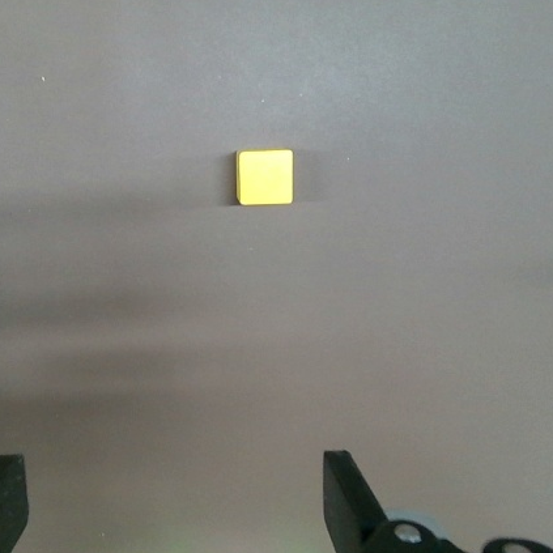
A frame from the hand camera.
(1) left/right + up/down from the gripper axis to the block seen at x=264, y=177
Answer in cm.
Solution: The gripper should go 6.7 cm right and 11.6 cm up.
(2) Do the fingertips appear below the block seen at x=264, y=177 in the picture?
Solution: Yes.
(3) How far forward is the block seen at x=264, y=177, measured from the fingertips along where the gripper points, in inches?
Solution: Approximately 12.8 in.
